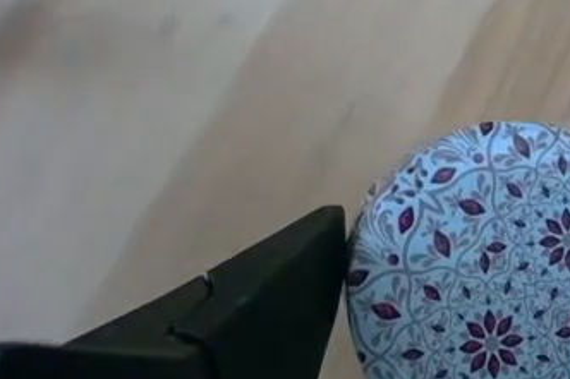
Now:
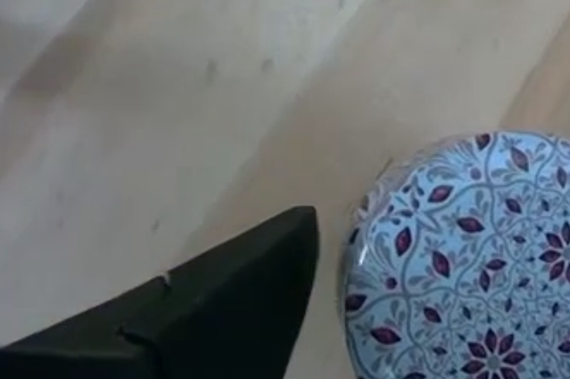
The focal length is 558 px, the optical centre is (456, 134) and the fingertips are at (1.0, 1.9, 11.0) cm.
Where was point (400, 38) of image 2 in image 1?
out of view
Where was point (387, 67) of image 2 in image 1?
[342, 16]
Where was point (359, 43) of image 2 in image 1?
out of view
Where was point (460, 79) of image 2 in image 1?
[417, 23]
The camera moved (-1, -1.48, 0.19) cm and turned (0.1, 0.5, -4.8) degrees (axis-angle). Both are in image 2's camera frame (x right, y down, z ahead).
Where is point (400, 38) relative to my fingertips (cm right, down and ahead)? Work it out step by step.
Match in image 1: out of view, so can't triangulate
Depth ~ 13.6 cm
Right of the camera = (x - centre x) * depth / focal length = (400 - 456) * 13.6 / 558 = -1.4 cm
Down from the camera = (y - centre y) * depth / focal length = (38 - 134) * 13.6 / 558 = -2.3 cm
From the fingertips = (right, down, depth) - fingertips = (-1.4, -2.3, 13.6) - (1.0, 1.9, 11.0) = (-2.4, -4.2, 2.6) cm
Is that point where the fingertips would close? no
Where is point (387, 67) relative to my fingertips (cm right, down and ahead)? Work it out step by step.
Match in image 1: (342, 16)
Lens distortion: small
With the camera's turn undone = (342, 16) rotated by (-0.1, -0.5, 4.8) degrees = (347, 7)
Shift in y = 7 - 67 = -60 px
Pixels from centre = 7 - 134 = -127 px
Depth = (focal length * move down - pixels from centre * move ahead) / shift = (558 * (-1.48) - (-127) * 0.19) / (-60) = (-825.84 - (-24.13)) / (-60) = -801.71 / (-60) = 13.4 cm
Right of the camera = (x - centre x) * depth / focal length = (387 - 456) * 13.4 / 558 = -1.7 cm
Down from the camera = (y - centre y) * depth / focal length = (67 - 134) * 13.4 / 558 = -1.6 cm
From the fingertips = (right, down, depth) - fingertips = (-1.7, -1.6, 13.4) - (1.0, 1.9, 11.0) = (-2.7, -3.5, 2.4) cm
Is that point where the fingertips would close? no
